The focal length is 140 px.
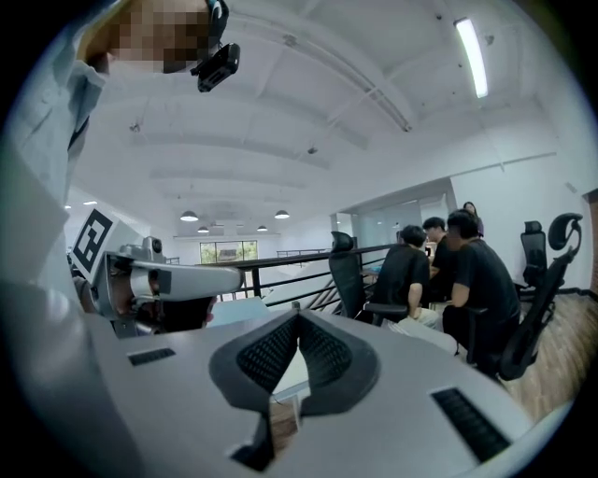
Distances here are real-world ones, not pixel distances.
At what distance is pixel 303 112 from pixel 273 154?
136.7 centimetres

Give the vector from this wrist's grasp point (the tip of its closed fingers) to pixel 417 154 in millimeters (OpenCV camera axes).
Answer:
(2244, -1697, 1831)

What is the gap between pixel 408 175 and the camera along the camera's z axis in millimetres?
2183

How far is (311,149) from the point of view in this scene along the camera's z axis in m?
2.361

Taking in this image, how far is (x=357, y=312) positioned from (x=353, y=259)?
0.475 m

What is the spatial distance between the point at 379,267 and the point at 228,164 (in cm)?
444.7

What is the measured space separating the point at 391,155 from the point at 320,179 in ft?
8.299

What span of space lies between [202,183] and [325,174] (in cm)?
409.6

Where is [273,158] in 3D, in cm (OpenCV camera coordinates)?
(-67.3, -230.6, 354.1)

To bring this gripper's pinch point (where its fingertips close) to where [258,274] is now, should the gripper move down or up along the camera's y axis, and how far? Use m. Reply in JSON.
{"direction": "down", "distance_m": 0.226}

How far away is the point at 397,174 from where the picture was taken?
7.808 ft

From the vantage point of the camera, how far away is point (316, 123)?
230.4 cm

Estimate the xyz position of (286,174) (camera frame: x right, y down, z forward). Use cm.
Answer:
(-37.2, -221.2, 434.7)

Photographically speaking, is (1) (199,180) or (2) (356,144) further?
(1) (199,180)

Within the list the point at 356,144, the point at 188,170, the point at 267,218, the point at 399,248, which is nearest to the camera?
the point at 399,248

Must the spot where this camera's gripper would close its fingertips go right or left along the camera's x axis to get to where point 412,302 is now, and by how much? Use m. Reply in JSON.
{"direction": "right", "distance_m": 0.866}

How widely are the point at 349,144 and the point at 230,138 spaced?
2882 millimetres

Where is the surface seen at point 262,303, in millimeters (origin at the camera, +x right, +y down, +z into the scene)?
(-230, 399, 857)

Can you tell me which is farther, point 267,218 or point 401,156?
point 267,218

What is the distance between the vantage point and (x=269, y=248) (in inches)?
243.19

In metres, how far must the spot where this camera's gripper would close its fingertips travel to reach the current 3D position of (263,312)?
0.738

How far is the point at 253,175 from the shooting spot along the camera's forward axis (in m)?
4.242

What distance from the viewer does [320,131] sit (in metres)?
2.609

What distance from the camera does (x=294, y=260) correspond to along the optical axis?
4.315 ft

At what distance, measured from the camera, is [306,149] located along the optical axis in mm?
3284

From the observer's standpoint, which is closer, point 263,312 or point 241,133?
point 263,312

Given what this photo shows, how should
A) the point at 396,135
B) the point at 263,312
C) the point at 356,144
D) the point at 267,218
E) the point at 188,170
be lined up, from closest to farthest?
the point at 263,312
the point at 396,135
the point at 356,144
the point at 188,170
the point at 267,218
